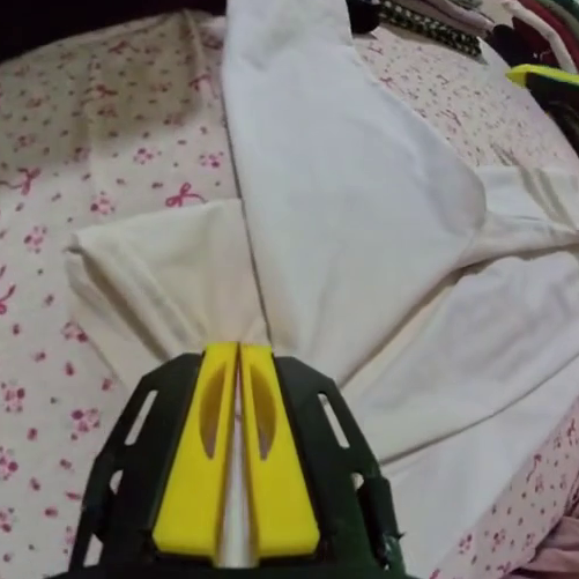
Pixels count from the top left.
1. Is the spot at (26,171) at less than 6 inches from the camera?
no
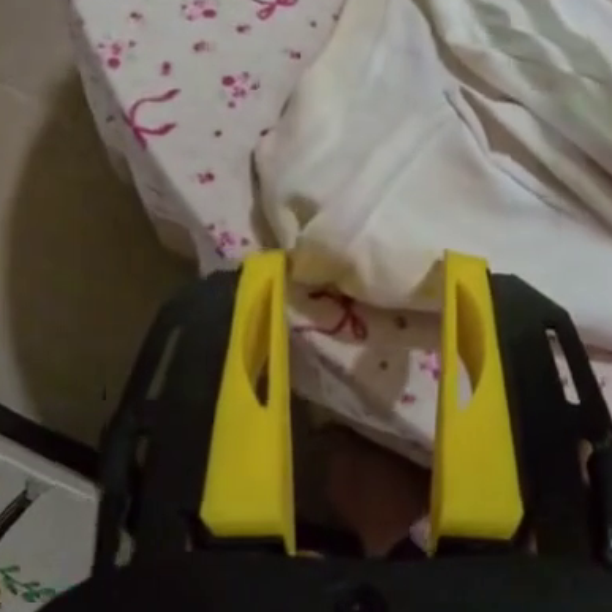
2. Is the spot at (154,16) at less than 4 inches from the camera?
no
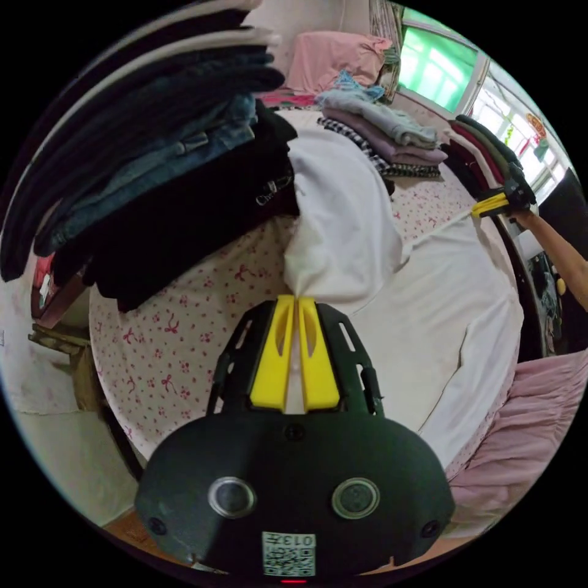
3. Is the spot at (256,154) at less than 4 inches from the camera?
no
